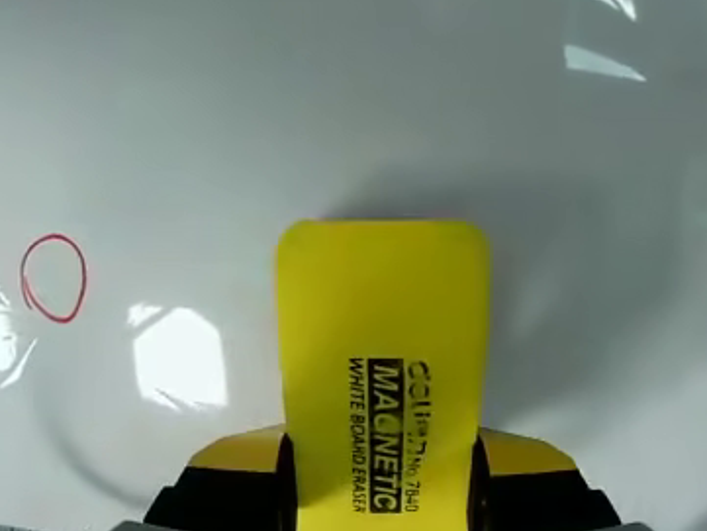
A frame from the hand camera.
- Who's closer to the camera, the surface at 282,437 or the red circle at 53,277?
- the surface at 282,437
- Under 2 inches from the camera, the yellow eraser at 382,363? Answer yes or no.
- no
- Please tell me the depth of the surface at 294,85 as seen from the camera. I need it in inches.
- about 4.6 inches
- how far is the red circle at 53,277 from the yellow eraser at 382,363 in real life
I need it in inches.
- about 5.2 inches
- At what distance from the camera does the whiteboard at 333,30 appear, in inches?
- about 4.5 inches
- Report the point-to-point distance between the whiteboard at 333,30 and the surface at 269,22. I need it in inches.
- about 0.9 inches
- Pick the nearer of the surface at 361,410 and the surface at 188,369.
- the surface at 361,410
